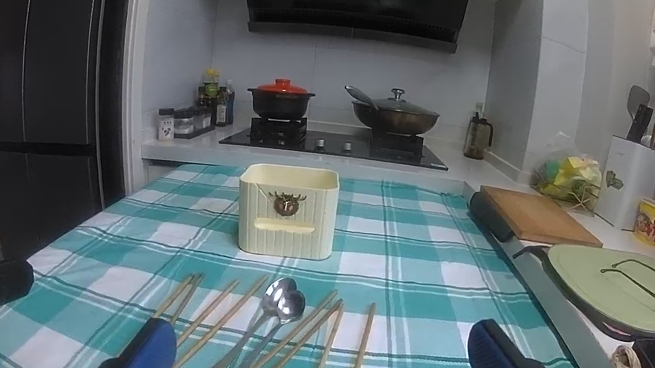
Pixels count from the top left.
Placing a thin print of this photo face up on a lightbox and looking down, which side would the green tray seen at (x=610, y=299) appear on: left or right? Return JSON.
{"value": "right"}
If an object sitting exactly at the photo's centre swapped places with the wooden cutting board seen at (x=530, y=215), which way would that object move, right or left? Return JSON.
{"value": "right"}
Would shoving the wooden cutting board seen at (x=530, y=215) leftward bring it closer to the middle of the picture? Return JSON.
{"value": "yes"}
